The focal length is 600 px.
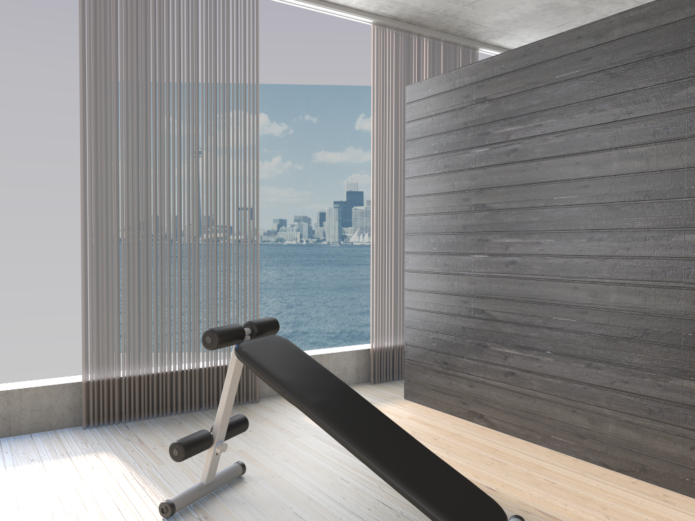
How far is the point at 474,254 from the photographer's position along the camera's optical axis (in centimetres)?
358

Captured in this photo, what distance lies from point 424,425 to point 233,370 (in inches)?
60.1

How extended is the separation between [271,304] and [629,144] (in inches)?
1223

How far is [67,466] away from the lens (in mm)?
2878

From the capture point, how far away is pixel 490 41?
16.5 ft

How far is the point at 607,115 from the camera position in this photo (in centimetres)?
284

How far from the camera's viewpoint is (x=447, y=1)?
4198 mm

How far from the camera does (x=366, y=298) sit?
33.5 meters

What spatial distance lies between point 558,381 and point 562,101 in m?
1.43

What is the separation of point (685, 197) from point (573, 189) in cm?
55

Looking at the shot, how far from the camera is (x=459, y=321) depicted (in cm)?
369

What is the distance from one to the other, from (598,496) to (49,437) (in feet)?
9.19

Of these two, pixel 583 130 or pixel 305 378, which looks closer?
pixel 305 378

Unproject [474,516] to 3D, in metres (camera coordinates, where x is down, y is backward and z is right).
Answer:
(0.85, -2.01, 0.42)

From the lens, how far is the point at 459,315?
3.70m

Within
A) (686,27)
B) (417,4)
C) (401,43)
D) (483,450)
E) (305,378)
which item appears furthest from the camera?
(401,43)

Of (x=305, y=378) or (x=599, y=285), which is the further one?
(x=599, y=285)

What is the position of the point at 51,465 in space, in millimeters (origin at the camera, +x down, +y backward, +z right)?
(985, -2887, -1421)

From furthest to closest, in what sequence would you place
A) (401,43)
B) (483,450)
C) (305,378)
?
(401,43)
(483,450)
(305,378)

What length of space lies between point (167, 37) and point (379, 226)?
195 centimetres

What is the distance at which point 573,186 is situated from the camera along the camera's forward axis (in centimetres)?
300

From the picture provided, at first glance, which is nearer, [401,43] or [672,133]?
[672,133]

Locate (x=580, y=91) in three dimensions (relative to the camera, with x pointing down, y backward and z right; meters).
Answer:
(-0.83, -2.96, 1.15)
